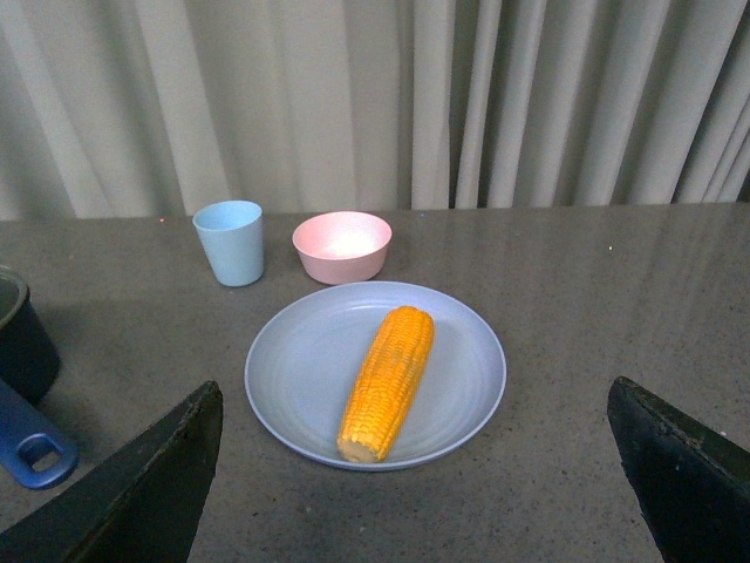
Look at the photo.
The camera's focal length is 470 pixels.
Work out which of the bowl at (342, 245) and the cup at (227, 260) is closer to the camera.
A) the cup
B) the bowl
A
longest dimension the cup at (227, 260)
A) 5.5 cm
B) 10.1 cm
B
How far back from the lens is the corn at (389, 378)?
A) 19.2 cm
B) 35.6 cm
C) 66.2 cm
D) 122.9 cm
B
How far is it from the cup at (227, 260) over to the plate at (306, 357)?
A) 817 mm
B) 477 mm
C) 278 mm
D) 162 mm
D
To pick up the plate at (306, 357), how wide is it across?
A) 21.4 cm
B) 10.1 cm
A
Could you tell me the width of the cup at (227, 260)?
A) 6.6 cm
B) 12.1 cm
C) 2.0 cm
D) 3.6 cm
A
